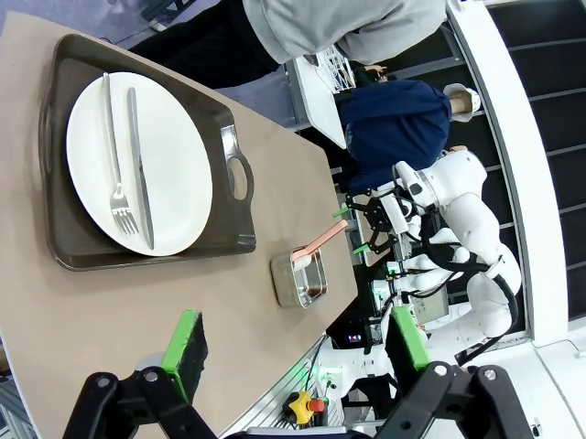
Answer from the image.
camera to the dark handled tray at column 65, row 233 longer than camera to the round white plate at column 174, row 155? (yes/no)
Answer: No.
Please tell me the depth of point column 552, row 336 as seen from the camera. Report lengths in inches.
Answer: The camera is 132.4 in from point column 552, row 336.
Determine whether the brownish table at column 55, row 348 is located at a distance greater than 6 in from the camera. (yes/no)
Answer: Yes.
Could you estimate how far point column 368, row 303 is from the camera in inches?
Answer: It's roughly 80.3 in from the lens.
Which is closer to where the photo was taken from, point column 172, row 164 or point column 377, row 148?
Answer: Going with point column 172, row 164.
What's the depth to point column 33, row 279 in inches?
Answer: Around 9.8 in.
